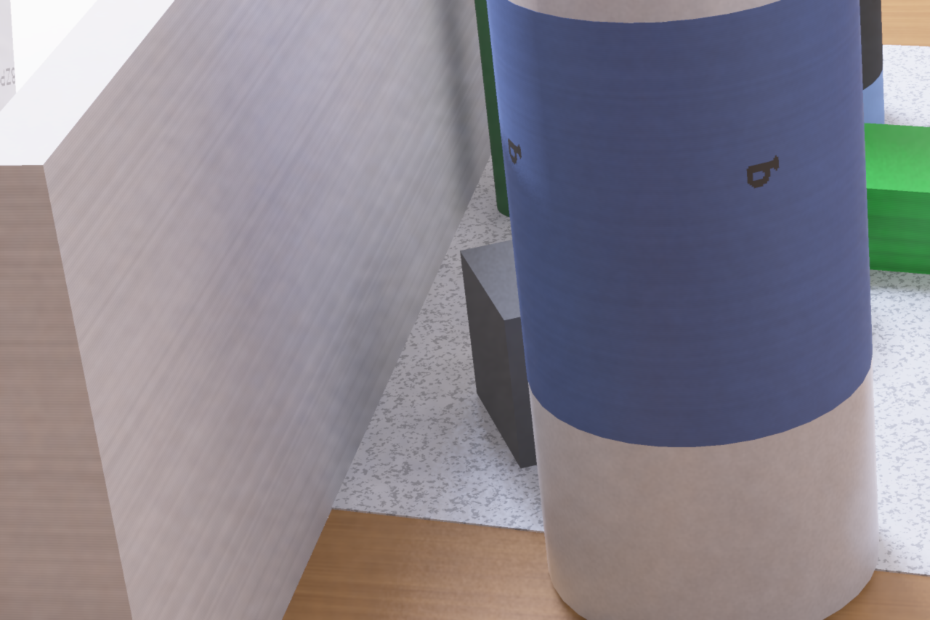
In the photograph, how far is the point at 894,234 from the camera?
1.835 ft

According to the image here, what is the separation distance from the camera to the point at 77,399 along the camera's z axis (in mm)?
377

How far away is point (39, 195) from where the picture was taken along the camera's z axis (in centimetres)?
36.2

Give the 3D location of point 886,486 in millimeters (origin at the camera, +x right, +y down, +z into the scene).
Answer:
(79, 33, 487)

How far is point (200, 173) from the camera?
1.395 ft

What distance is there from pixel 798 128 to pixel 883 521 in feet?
0.324

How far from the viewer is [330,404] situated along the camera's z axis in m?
0.501

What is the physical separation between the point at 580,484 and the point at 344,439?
0.260 ft

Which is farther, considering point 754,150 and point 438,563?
point 438,563

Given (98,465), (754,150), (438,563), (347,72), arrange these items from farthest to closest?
(347,72) > (438,563) > (754,150) > (98,465)

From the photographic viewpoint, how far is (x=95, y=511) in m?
0.386

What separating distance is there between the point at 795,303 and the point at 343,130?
12.2 centimetres

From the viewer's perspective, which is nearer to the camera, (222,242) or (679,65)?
(679,65)

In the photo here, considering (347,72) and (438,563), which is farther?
(347,72)

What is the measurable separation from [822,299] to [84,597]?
0.420 ft

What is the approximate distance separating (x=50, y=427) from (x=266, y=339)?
8.5cm

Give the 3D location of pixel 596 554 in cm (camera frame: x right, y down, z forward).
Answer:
(2.3, 4.2, 44.9)

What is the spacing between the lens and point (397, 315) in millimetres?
551

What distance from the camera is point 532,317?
1.439 ft

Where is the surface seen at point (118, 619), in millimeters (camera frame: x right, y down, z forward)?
(-52, 47, 395)

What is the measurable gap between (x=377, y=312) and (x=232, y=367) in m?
0.096

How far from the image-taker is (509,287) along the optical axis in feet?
1.653

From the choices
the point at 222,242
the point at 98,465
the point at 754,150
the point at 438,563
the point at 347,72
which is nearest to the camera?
the point at 98,465
